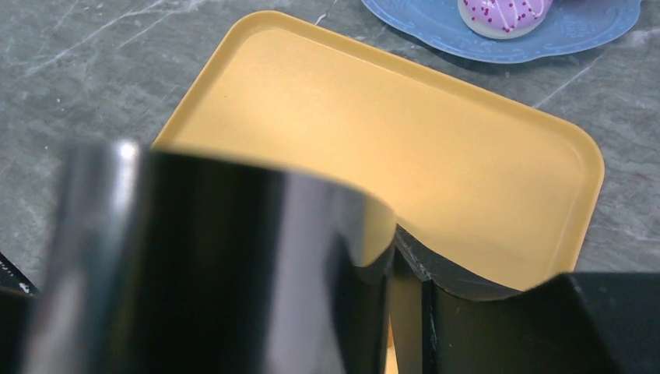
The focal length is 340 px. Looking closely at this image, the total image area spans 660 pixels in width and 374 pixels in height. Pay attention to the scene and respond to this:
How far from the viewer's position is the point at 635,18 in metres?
0.253

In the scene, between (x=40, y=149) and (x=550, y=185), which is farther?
(x=40, y=149)

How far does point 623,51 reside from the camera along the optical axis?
268 mm

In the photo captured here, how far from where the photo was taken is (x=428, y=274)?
8.8cm

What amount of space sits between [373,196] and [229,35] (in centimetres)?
19.1

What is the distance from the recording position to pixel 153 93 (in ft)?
0.955

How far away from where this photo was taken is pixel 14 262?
25.9 cm

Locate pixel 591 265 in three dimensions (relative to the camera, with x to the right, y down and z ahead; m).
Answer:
(0.174, 0.054, 0.227)

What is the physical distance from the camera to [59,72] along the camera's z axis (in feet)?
0.999

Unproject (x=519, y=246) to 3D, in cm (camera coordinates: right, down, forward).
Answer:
(12.7, 4.2, 23.3)

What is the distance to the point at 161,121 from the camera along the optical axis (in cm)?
28.3

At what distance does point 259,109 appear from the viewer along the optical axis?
0.910ft

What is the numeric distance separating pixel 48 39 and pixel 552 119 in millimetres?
445

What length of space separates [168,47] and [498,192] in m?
0.304

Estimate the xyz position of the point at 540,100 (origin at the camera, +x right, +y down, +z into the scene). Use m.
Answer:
(0.160, -0.066, 0.262)

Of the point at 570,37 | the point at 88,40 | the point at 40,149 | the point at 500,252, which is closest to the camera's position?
the point at 500,252

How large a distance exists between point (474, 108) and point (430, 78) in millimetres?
42

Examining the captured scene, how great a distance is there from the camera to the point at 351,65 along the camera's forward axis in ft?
0.924

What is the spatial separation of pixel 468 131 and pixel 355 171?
92 millimetres

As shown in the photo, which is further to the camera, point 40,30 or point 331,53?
point 40,30

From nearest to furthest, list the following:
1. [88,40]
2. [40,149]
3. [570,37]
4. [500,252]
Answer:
[500,252], [570,37], [40,149], [88,40]

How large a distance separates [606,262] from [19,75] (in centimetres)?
50.6
